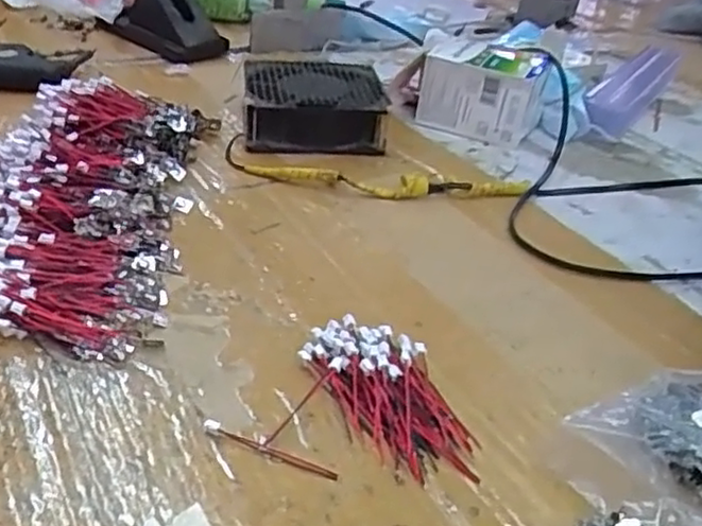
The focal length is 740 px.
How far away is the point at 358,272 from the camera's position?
46.0 cm

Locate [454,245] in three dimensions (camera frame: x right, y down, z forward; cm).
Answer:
(6.8, -1.2, 49.0)

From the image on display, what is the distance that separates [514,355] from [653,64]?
1.740 feet

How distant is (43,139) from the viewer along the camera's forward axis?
1.603 ft

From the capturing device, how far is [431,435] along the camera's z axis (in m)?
0.338

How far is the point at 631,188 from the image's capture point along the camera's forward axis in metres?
0.598

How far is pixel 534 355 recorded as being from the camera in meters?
0.394

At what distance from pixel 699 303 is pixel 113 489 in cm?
36.6

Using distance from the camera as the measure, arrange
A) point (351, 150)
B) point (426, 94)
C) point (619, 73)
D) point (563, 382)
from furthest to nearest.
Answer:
point (619, 73) > point (426, 94) > point (351, 150) > point (563, 382)

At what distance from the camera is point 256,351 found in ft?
1.254

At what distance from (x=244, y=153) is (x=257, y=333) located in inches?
9.12

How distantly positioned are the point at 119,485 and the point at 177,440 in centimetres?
3.3

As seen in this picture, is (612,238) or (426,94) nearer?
(612,238)

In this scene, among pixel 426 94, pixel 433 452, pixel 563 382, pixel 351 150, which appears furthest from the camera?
pixel 426 94

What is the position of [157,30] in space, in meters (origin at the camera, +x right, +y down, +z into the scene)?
(-0.206, -0.249, 0.780)

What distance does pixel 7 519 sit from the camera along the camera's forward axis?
28.2 centimetres

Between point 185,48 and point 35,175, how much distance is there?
0.320 m

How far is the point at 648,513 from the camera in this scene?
12.01 inches

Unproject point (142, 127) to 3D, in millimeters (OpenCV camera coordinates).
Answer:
(-152, -99, 532)

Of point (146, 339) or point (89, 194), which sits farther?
point (89, 194)

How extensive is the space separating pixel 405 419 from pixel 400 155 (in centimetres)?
31.2

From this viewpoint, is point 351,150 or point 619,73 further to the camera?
point 619,73

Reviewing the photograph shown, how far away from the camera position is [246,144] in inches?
23.51
